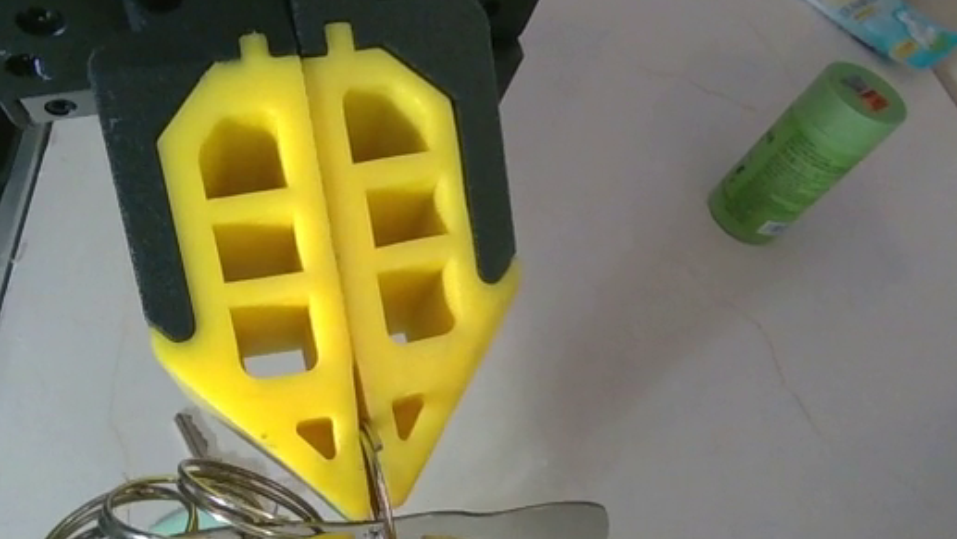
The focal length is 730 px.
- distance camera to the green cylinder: 379 mm
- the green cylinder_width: 48 mm
